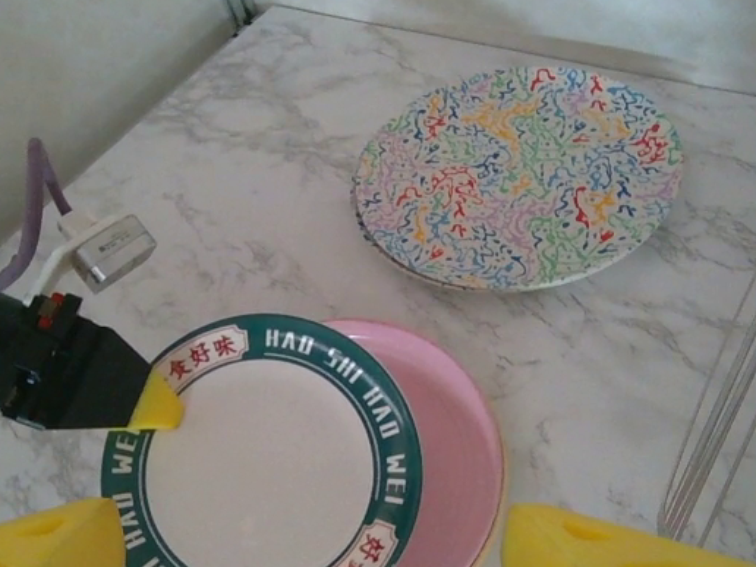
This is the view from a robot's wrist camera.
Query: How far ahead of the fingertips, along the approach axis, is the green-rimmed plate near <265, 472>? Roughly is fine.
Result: Approximately 19 centimetres
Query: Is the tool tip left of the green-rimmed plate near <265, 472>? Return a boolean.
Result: False
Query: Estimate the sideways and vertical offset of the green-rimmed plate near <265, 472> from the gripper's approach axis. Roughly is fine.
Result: 3 centimetres left, 15 centimetres down
